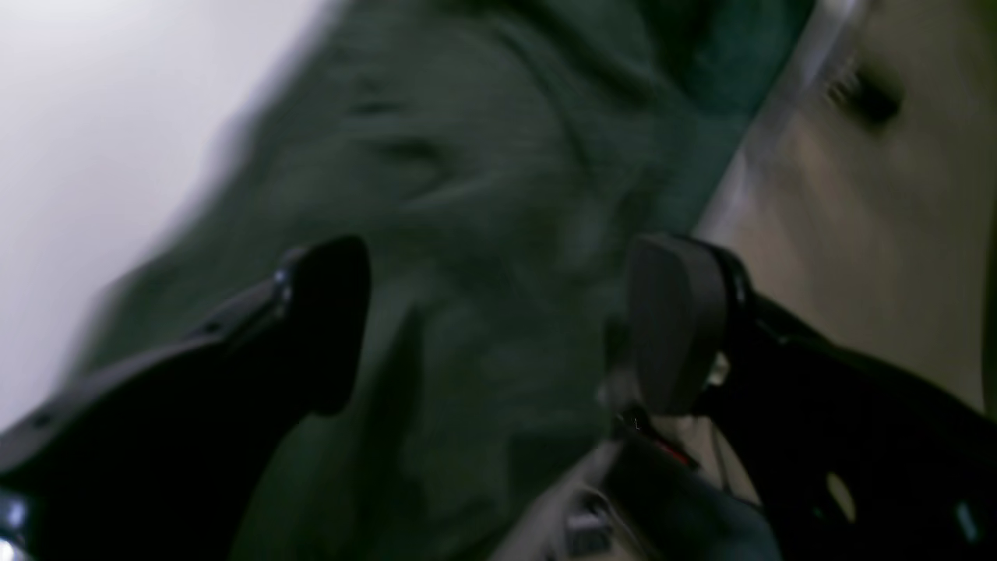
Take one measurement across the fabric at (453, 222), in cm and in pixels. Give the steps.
True size ≈ 15.9 cm
Opposite edges: (288, 86), (603, 346)
Size in the image = √((603 − 288)² + (346 − 86)²) = 408 px
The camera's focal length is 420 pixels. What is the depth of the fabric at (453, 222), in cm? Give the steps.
Depth = focal length × true size ÷ size in the image = 420 × 15.9 ÷ 408 = 16.4 cm
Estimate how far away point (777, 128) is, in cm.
16.1
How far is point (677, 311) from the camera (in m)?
0.080
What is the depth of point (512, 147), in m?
0.164
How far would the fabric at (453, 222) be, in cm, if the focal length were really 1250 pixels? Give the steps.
Depth = focal length × true size ÷ size in the image = 1250 × 15.9 ÷ 408 = 48.7 cm
